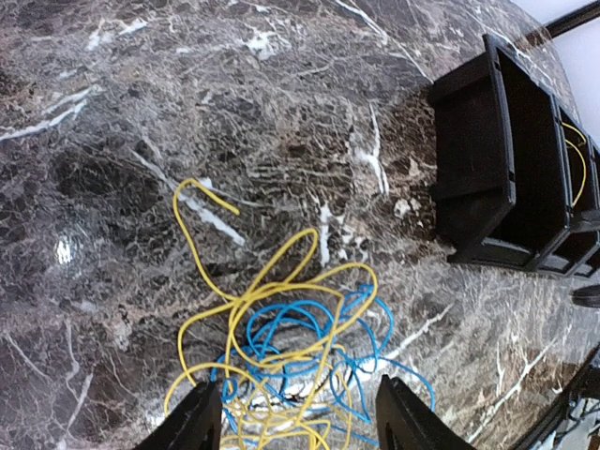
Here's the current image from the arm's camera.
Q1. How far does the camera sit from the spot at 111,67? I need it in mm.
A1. 164 mm or so.

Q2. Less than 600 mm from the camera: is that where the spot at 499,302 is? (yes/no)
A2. Yes.

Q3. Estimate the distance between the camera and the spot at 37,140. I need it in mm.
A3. It's roughly 145 mm from the lens.

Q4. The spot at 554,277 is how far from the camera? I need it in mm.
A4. Roughly 337 mm.

